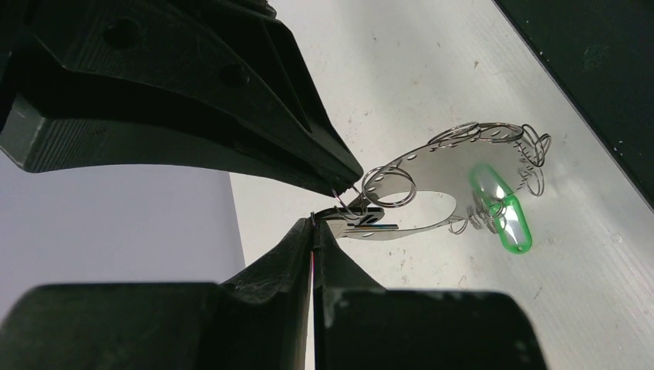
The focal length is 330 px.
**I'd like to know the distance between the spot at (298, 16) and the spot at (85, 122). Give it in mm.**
approximately 557 mm

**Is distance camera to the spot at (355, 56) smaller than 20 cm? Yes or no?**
no

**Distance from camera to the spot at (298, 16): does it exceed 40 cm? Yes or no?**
yes

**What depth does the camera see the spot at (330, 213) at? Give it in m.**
approximately 0.156 m

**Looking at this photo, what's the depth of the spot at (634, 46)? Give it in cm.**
approximately 20.0 cm

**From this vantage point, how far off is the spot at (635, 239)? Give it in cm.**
approximately 20.0 cm

